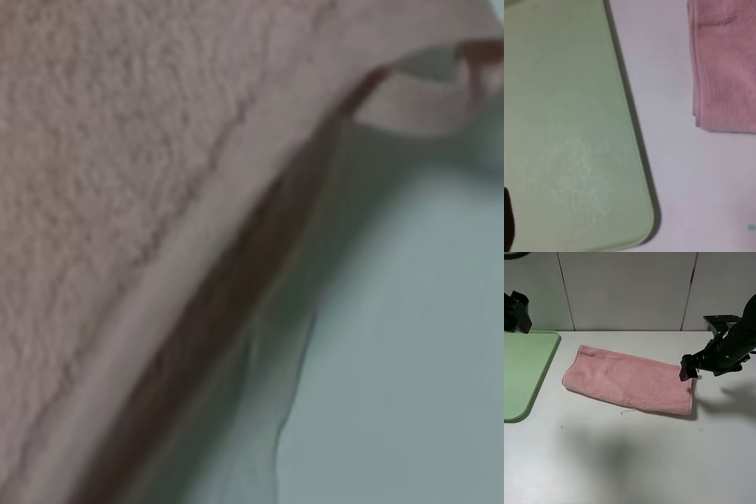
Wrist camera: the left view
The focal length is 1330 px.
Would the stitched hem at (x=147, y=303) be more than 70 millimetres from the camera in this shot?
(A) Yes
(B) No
A
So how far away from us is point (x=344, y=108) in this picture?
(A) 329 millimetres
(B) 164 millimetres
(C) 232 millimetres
B
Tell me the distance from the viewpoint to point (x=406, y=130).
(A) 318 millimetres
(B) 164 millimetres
B
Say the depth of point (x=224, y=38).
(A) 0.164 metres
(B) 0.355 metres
A
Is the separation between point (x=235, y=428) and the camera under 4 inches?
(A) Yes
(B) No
B
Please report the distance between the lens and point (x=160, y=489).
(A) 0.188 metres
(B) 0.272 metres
A
